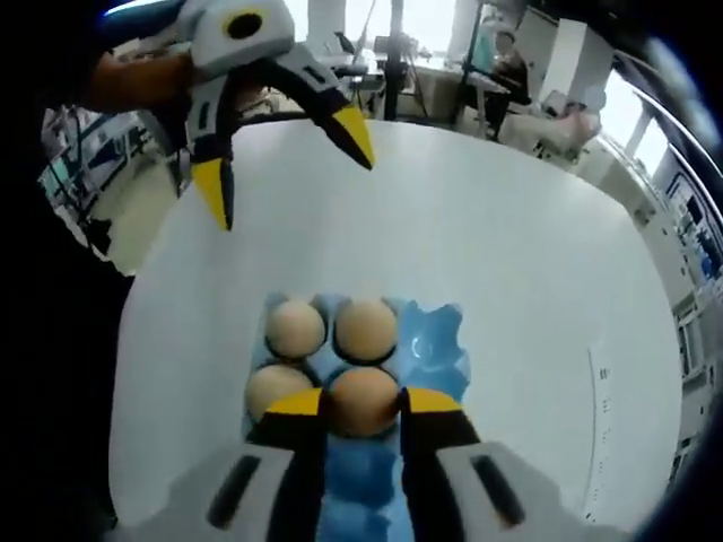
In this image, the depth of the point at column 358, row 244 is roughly 9 in.
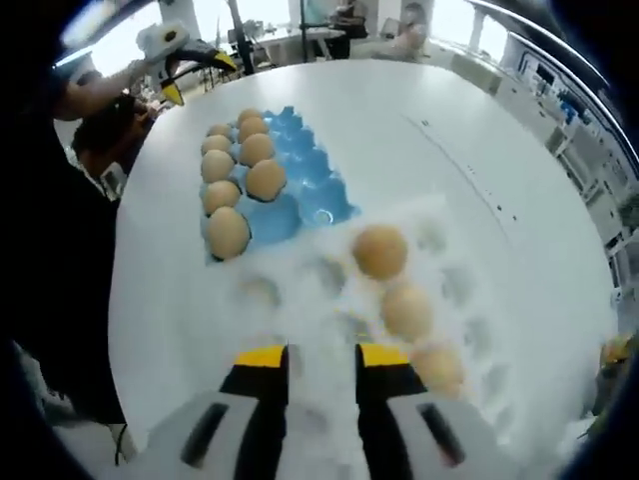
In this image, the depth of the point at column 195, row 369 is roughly 6 in.
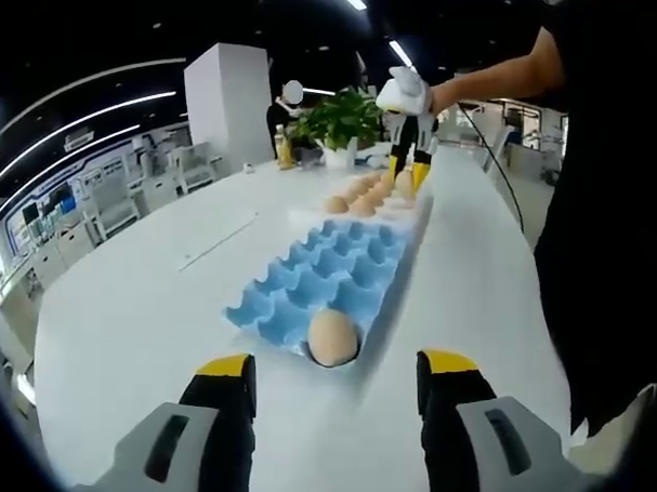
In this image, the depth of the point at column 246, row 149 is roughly 116 in.
